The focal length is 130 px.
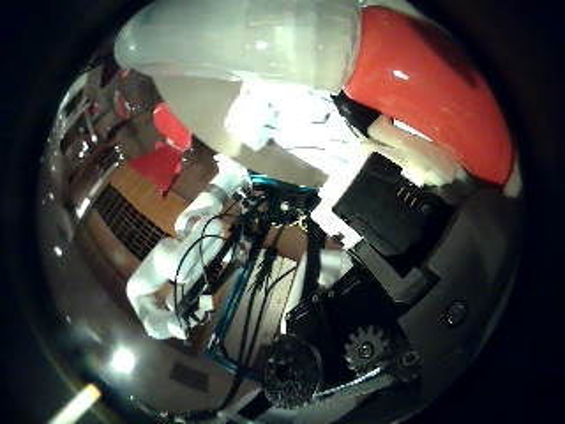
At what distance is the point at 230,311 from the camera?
1.641 feet

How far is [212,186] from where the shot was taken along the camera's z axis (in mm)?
434

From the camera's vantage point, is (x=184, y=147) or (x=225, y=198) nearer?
(x=225, y=198)

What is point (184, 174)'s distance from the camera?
196.8 cm

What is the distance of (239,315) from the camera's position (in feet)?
7.762

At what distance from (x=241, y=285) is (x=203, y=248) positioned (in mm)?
384

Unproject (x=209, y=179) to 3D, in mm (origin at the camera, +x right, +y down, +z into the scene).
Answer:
(-1077, -438, 1858)

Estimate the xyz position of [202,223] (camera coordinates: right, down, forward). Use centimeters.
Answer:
(-20.5, 3.9, 32.0)

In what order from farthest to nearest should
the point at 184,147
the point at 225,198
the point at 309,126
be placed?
1. the point at 184,147
2. the point at 225,198
3. the point at 309,126

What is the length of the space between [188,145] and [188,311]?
1.061 m

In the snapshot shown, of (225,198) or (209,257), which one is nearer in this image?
(209,257)

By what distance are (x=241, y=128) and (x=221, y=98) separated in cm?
12.3

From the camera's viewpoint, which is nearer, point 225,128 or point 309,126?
point 309,126

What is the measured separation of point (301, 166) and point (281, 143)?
0.079 meters

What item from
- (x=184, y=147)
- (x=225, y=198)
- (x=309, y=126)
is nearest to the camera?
(x=309, y=126)

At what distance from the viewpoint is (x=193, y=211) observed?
37.0cm

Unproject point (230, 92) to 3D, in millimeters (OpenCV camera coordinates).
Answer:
(-115, -262, 233)

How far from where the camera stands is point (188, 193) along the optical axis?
2456 mm

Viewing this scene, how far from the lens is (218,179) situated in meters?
0.455

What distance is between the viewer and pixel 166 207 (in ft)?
8.207

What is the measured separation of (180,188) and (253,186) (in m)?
2.713

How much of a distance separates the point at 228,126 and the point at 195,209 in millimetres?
265

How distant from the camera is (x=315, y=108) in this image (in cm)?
20.7
